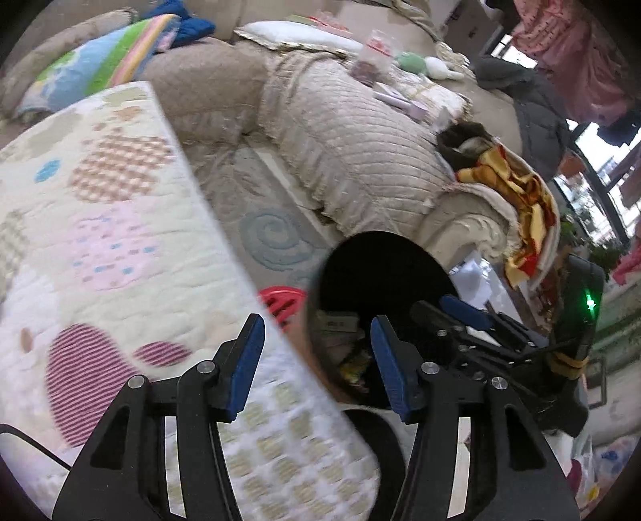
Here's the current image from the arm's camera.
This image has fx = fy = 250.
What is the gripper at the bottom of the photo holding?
The gripper is open and isn't holding anything.
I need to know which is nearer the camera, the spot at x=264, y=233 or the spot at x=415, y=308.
The spot at x=415, y=308
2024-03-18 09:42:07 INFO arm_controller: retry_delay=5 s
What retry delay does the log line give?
5 s
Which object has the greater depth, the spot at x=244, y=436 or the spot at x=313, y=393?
The spot at x=313, y=393
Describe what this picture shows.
A cluttered living space with a quilted sofa, a pale patterned quilt in the foreground, an open black bin, and black robotic gripper parts with blue pads.
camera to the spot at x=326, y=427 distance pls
5.9 inches
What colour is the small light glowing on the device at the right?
The small light is green.
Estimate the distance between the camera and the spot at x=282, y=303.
18.6 inches
